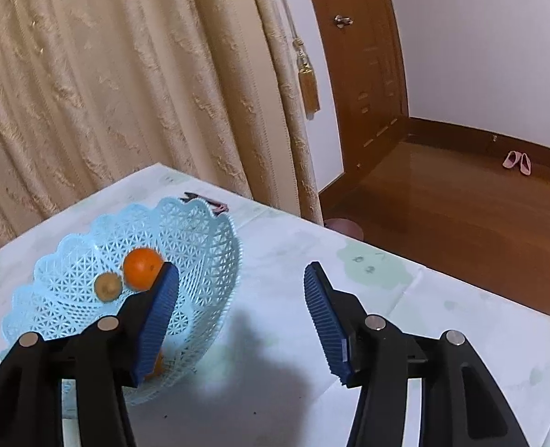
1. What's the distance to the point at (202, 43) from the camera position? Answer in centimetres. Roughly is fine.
65 cm, roughly.
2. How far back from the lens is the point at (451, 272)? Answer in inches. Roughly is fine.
Its depth is about 42 in.
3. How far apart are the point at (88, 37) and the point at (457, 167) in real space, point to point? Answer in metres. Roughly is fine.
Around 2.12 m, point to point.
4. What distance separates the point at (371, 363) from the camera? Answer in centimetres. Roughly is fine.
Somewhere near 7 cm.
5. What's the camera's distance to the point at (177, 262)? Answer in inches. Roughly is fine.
It's about 10 in away.
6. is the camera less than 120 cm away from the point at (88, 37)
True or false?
True.
